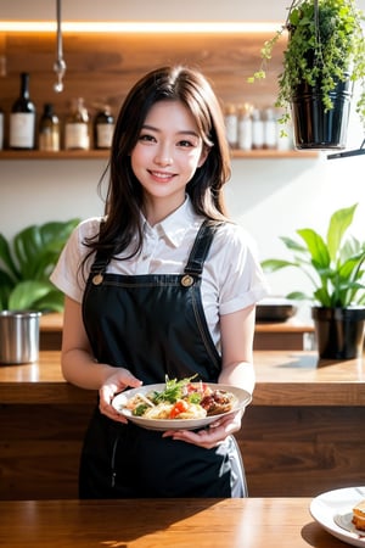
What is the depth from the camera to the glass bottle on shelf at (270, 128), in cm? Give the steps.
Opposite edges: (269, 107), (270, 148)
Actual size across the view ≈ 22.5 cm
Apparent size = √((270 - 269)² + (148 - 107)²) = 41 px
Focal length ≈ 850 px
Distance = focal length × actual size / apparent size = 850 × 22.5 / 41 = 466.5 cm
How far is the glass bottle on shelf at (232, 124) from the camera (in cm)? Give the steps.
Opposite edges: (231, 104), (231, 148)
Actual size across the view ≈ 24.0 cm
Apparent size = 148 - 104 = 44 px
Distance = focal length × actual size / apparent size = 850 × 24.0 / 44 = 463.6 cm
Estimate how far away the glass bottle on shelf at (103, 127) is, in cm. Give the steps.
Opposite edges: (104, 105), (104, 149)
Actual size across the view ≈ 24.1 cm
Apparent size = 149 - 105 = 44 px
Distance = focal length × actual size / apparent size = 850 × 24.1 / 44 = 465.6 cm
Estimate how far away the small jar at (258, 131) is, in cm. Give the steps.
Opposite edges: (257, 108), (257, 148)
Actual size across the view ≈ 21.9 cm
Apparent size = 148 - 108 = 40 px
Distance = focal length × actual size / apparent size = 850 × 21.9 / 40 = 465.4 cm
